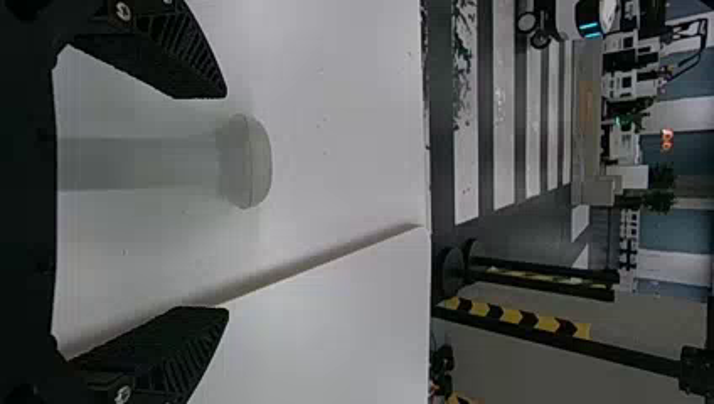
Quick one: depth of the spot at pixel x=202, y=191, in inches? That's 11.4in.
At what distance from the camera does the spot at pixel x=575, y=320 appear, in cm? 201.0cm or so.
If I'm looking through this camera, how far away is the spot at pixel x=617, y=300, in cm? Depth: 223.5cm.
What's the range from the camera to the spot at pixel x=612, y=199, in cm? Estimated at 557.4cm.
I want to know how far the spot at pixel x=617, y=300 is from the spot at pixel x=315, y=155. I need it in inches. Somewhere around 100.3in.
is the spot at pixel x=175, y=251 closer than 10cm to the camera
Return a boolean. false
